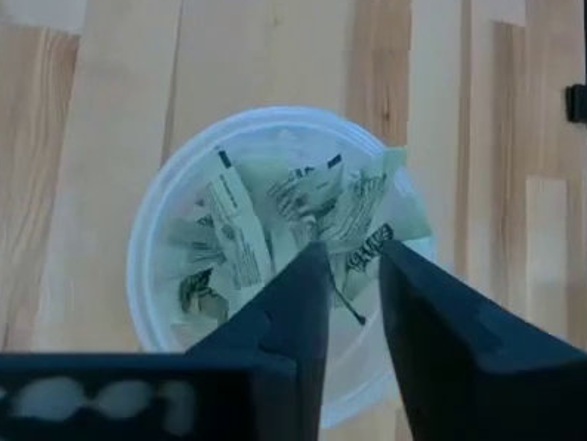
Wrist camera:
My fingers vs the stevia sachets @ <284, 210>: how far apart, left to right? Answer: Left: 2.2 cm.
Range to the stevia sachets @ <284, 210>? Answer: About 18.4 cm.
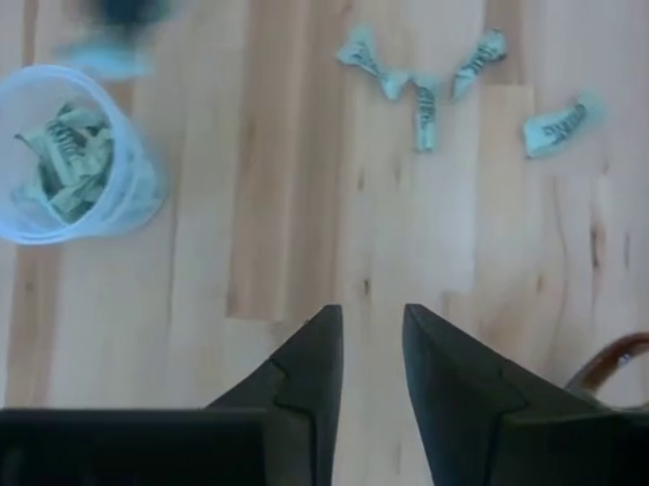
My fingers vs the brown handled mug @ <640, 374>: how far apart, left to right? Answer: Right: 19.6 cm.
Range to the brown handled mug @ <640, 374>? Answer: About 29.0 cm.
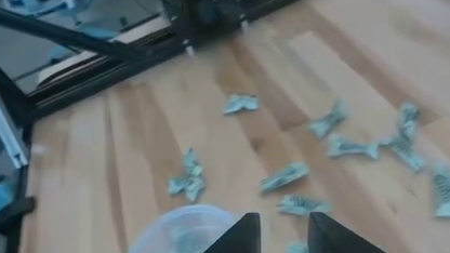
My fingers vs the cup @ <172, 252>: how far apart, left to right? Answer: Left: 8.0 cm.
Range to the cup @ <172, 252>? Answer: About 31.3 cm.
